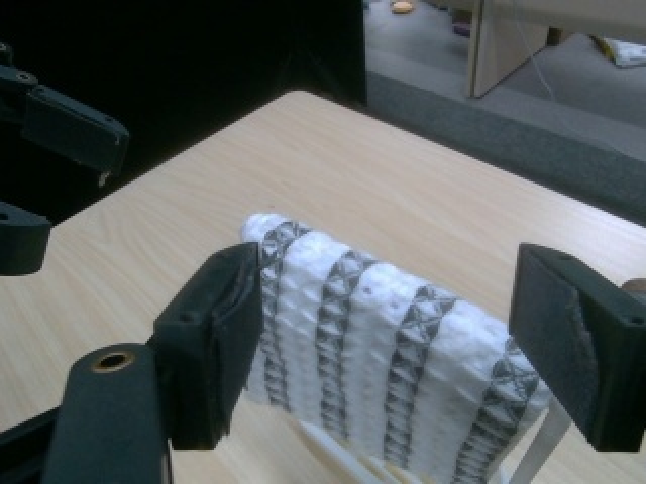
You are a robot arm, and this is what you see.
- Tell me the distance between the camera and the cloth at (394, 353). (Unit: metres)
- 0.163m
- Next: the spot at pixel (134, 67) or the spot at pixel (338, 226), which is closer to the camera?
- The spot at pixel (338, 226)
- Does the spot at pixel (330, 184) or the spot at pixel (263, 396) sit farther from the camera?
- The spot at pixel (330, 184)
- Checking: how far is the spot at pixel (354, 364) from my camera right now, in metres?
- 0.184m
